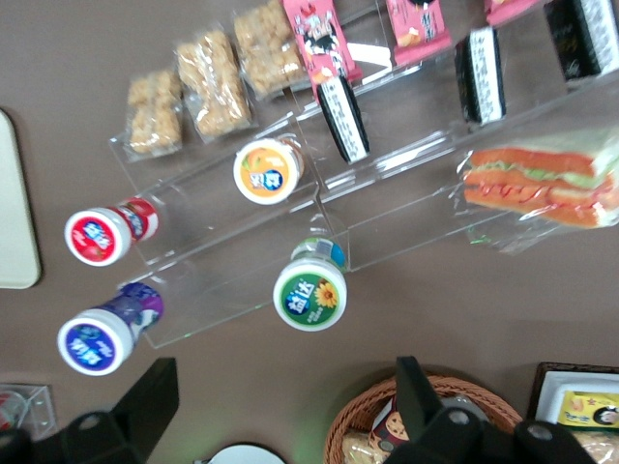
State the position of the sandwich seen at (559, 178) relative to the fingertips of the gripper as x, y, z values in m, with the camera axes being x right, y down, z forward. (0.167, -0.088, 0.082)
The camera defines the axes x right, y down, z forward. What's the position of the white round lid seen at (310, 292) relative to it in m? (-0.002, 0.044, 0.277)
